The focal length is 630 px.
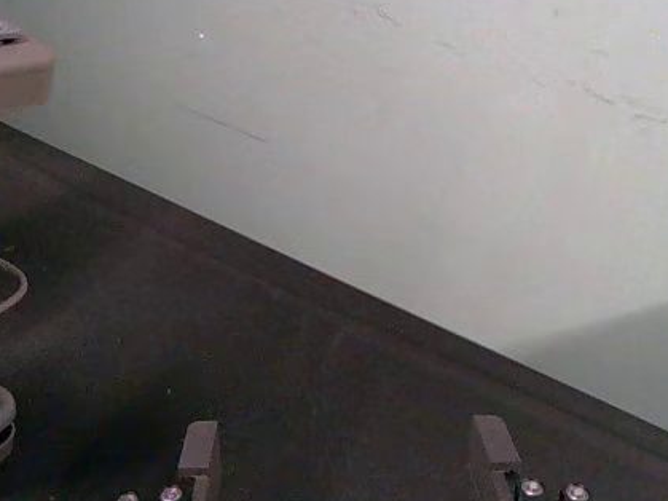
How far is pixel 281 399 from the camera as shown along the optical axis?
333 mm

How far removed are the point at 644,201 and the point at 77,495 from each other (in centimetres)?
59.5

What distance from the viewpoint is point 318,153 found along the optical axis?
0.729 m

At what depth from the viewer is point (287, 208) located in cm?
77.0

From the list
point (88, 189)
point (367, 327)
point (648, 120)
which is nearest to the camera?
point (367, 327)

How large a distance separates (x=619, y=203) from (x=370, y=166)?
0.263 metres

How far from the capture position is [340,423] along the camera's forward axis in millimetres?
333

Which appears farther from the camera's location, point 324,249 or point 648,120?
point 324,249

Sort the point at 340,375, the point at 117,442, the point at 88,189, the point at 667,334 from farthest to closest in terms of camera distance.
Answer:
the point at 667,334 > the point at 88,189 > the point at 340,375 > the point at 117,442

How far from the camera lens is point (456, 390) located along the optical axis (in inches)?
15.03

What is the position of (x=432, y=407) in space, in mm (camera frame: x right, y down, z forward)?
(55, 88, 365)

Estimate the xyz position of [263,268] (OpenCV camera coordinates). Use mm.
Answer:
(-47, 12, 420)

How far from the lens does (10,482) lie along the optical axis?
25.2 cm

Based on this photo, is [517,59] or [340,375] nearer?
[340,375]

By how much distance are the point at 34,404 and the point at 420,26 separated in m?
0.517

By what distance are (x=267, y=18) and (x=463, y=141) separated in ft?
0.831

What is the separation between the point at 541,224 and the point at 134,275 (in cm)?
46.8

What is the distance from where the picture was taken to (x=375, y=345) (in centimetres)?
39.2

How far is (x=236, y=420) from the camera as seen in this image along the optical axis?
0.312m

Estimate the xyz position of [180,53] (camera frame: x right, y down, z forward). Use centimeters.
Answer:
(-18.1, -23.3, 71.9)

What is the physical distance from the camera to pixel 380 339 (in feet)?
1.306

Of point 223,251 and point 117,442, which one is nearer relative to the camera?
point 117,442
